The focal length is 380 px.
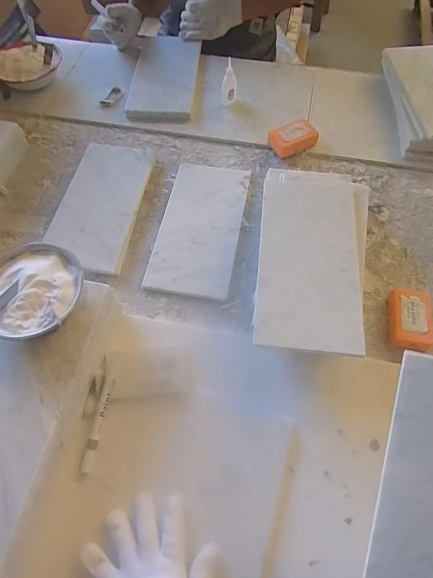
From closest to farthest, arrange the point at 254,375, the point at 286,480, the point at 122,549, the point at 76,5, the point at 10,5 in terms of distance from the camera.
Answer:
the point at 122,549 < the point at 286,480 < the point at 254,375 < the point at 10,5 < the point at 76,5

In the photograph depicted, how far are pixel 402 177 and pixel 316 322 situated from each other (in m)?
0.45

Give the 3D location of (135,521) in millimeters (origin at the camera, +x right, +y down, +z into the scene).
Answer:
(-101, 292, 473)

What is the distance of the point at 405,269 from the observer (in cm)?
68.3

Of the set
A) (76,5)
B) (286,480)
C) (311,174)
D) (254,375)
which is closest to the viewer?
(286,480)

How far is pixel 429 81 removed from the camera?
82.8 centimetres

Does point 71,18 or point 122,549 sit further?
point 71,18

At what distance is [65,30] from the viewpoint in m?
1.88

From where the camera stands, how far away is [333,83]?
909mm

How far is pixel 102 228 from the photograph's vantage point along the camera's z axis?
0.71 m

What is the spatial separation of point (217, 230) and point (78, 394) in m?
0.37

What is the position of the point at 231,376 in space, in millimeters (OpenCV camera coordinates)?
(23, 131, 563)

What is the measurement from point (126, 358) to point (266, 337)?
221 mm

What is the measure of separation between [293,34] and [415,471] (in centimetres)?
214.8

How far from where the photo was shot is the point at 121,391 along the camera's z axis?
55.6 centimetres

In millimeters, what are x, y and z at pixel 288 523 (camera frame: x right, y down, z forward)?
(95, 306, 493)

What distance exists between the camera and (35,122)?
85.8cm

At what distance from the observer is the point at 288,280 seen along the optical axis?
56.0cm

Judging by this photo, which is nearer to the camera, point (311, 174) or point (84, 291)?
point (84, 291)

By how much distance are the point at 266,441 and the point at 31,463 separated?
30.5 centimetres

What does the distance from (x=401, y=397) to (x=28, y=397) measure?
1.492 feet

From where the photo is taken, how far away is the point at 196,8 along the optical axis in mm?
923

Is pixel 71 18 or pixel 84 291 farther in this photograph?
pixel 71 18
